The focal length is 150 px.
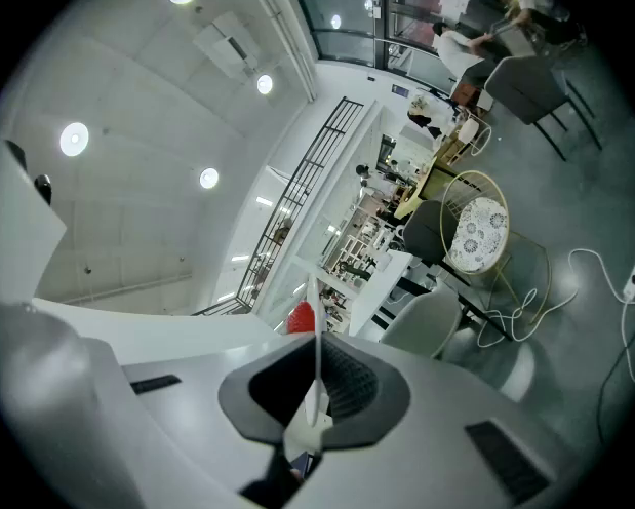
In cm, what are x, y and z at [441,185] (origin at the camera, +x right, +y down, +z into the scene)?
(155.4, -87.4, 153.8)

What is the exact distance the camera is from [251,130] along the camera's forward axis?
4.127 m

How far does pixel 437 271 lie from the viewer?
1.692m

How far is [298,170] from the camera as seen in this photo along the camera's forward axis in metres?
4.390

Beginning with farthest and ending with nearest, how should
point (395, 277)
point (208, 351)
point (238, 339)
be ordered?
1. point (238, 339)
2. point (208, 351)
3. point (395, 277)

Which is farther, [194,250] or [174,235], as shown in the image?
[194,250]

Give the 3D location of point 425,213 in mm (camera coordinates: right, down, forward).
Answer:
(745, -283, 928)

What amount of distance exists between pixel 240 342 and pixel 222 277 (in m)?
5.271

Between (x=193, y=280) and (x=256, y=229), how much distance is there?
3.465 meters

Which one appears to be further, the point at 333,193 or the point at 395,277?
the point at 333,193

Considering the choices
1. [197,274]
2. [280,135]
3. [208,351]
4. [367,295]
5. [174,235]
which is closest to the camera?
[367,295]

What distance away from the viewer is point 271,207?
680.8 centimetres

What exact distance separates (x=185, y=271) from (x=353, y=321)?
6112 mm

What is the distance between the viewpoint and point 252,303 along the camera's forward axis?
5.309m

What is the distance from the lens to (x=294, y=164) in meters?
4.538

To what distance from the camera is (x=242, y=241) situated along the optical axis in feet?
20.847

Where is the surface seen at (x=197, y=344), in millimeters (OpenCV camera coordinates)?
(-1508, 1124, 1485)

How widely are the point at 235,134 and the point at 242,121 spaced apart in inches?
19.23

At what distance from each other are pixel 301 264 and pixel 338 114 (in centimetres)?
486.9

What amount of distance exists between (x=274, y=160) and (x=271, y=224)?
2.222 metres

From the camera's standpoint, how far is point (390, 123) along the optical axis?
394.1cm

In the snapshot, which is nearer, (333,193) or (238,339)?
(238,339)

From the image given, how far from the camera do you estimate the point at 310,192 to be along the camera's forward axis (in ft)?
13.330
